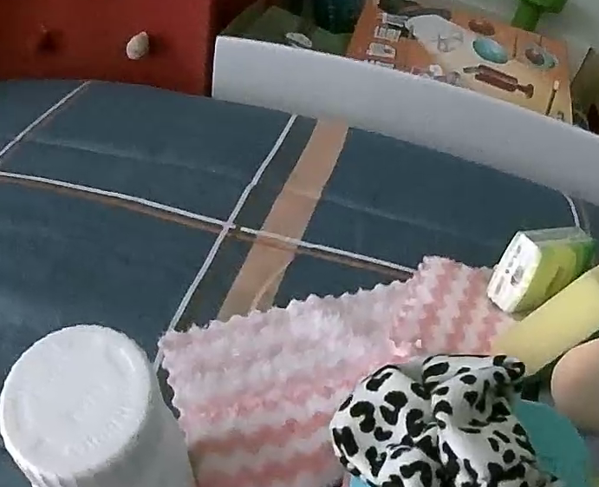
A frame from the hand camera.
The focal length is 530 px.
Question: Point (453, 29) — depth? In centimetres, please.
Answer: 53.2 centimetres

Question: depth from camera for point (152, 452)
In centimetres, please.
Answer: 13.9 centimetres

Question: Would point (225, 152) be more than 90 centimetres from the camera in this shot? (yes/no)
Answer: No

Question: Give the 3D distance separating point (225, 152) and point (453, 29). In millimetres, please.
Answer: 306 millimetres

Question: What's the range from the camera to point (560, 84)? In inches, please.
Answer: 19.6 inches

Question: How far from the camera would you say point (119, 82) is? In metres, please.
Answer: 0.502 metres

